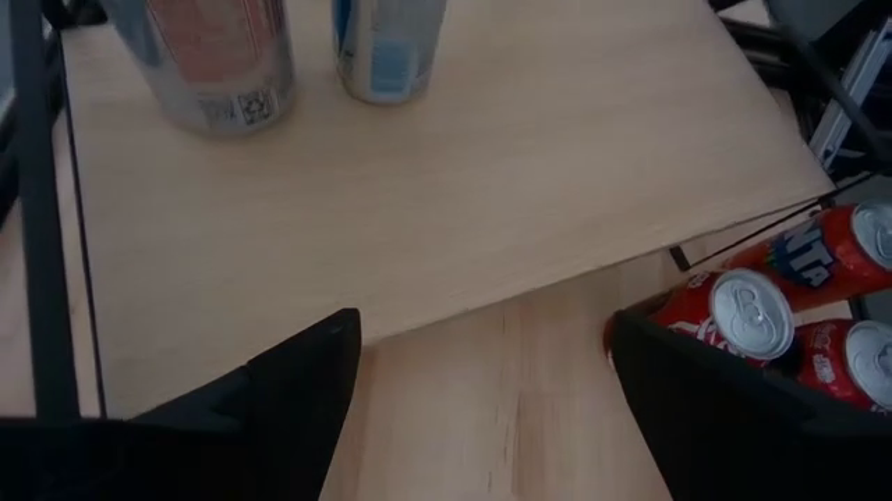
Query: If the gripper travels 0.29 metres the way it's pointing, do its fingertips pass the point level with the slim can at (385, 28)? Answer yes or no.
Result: yes
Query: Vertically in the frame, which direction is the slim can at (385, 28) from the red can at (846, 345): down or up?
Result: up
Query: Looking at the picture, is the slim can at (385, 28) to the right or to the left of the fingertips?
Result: left
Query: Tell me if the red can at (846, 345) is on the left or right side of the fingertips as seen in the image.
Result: right
